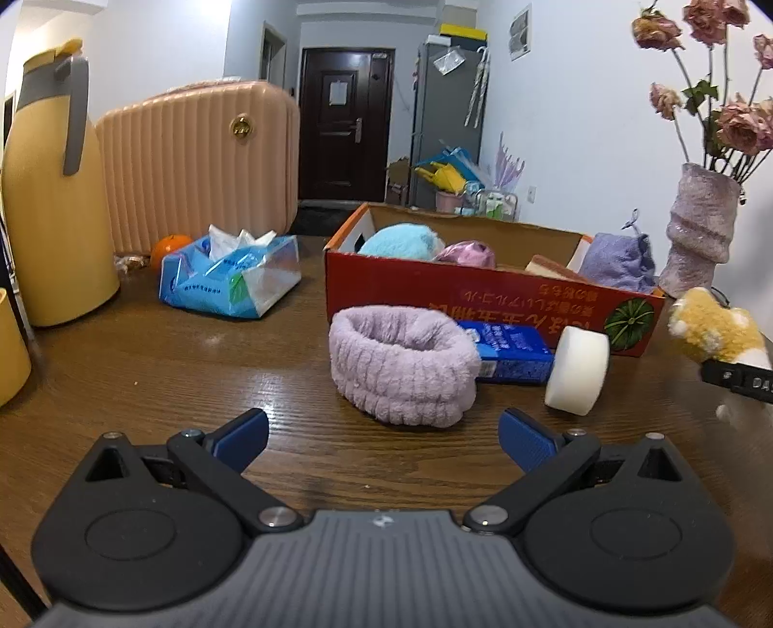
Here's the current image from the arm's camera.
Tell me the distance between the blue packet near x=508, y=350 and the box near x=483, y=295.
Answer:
approx. 5.5cm
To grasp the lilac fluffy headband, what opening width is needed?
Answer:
approx. 9.3cm
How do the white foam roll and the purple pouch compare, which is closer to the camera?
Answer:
the white foam roll
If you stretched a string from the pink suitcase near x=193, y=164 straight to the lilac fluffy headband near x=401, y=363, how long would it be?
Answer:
approx. 37.7cm
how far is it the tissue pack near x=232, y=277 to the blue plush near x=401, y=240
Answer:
approx. 16.1cm
